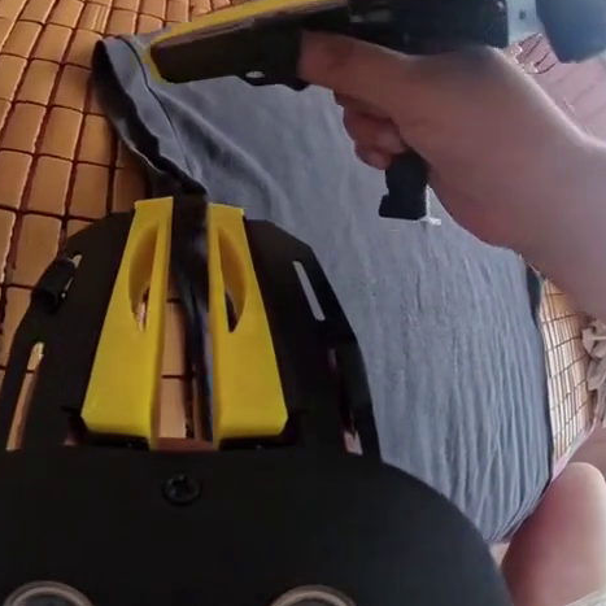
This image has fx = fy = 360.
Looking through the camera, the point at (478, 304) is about 38cm away.
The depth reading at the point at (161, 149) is 19cm.
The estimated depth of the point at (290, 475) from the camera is 6cm.
